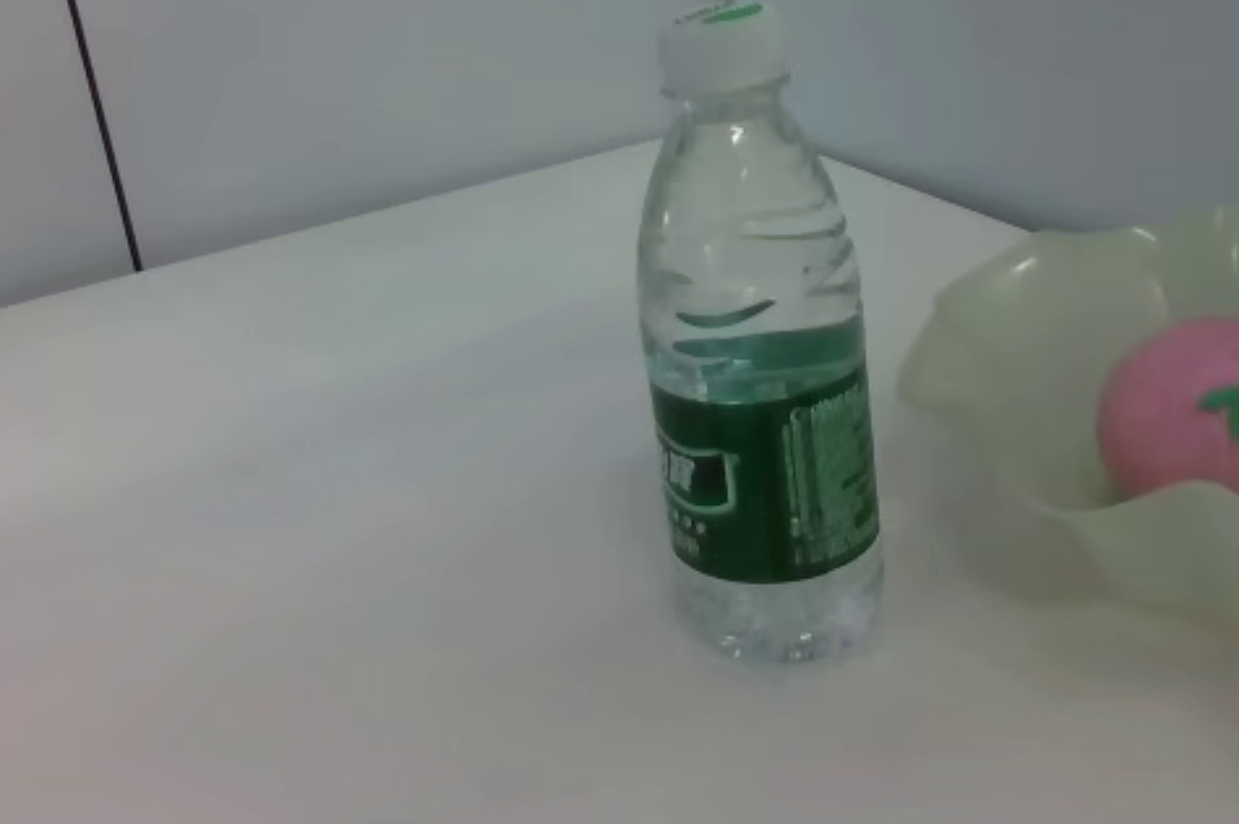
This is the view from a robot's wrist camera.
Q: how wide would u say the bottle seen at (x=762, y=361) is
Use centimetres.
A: 5.8 cm
